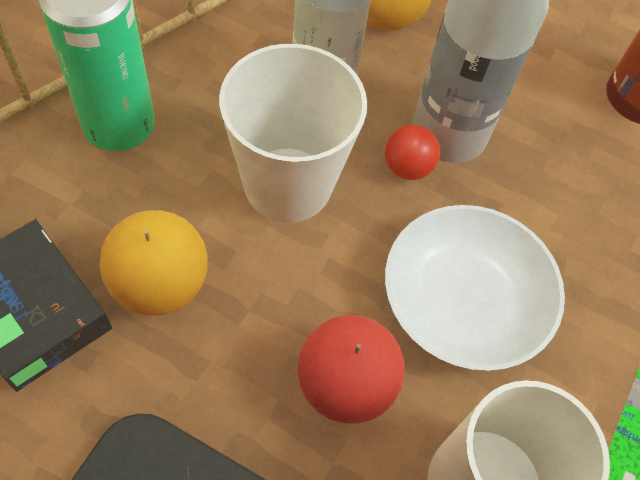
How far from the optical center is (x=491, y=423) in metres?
0.455

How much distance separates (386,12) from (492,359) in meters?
0.280

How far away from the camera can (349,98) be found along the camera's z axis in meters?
0.492

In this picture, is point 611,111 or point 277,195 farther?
point 611,111

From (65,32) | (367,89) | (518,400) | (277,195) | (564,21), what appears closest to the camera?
(518,400)

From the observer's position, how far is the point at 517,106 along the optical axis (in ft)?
1.979

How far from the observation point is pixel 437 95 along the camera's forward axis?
0.522 meters

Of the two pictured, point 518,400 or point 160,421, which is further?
point 160,421

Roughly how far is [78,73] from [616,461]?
121.7 cm

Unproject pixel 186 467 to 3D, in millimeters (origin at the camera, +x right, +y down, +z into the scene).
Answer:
(-78, 133, 445)

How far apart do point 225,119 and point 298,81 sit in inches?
3.00

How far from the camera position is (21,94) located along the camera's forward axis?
0.554 meters

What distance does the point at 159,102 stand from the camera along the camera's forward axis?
58.0cm

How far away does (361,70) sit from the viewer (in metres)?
0.609

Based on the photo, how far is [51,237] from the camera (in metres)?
0.519

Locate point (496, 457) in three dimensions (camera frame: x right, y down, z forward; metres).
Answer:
(0.108, 0.134, 0.467)

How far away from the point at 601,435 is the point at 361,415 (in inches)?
5.13

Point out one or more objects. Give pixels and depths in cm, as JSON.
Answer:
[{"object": "cup", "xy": [291, 122], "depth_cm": 54.2}, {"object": "bowl", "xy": [474, 287], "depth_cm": 52.0}]
